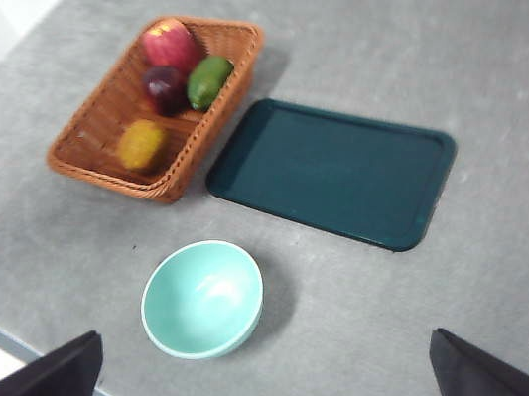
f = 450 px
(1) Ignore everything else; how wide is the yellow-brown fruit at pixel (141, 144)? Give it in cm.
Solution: 5.3 cm
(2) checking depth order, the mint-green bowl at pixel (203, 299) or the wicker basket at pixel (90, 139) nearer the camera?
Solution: the mint-green bowl
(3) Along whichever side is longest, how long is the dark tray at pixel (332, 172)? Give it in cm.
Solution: 27.1 cm
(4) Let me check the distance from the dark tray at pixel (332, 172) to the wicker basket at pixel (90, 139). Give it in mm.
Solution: 325 mm
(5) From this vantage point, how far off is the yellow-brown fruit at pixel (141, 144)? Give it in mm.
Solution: 535 mm
